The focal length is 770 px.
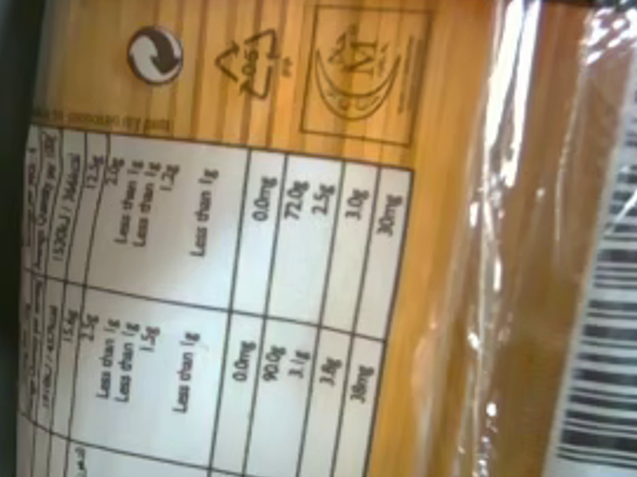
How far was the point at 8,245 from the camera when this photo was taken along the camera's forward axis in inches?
3.76

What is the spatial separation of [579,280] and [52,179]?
5.2 centimetres

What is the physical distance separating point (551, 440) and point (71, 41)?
0.196 feet

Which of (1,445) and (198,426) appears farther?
(1,445)

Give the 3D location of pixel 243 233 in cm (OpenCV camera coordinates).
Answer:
(-0.7, 0.0, 7.2)

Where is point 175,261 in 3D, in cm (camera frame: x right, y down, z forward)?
(-1.4, 0.2, 7.4)

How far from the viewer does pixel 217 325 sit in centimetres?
7.4

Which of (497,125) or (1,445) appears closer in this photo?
(497,125)

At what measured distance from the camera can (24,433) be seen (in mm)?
83

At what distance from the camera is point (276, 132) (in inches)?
2.78

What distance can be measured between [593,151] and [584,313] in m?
0.01

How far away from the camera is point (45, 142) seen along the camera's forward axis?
0.260ft

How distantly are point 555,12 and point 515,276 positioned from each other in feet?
0.07

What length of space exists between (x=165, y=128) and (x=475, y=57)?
0.03 m

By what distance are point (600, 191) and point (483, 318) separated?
0.046 ft

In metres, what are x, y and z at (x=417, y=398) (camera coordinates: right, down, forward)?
(0.009, 0.015, 0.071)

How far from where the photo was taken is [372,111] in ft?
0.23

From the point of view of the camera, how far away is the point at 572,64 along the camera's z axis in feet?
0.21

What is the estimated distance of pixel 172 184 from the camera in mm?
73

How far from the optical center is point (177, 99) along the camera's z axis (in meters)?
0.07
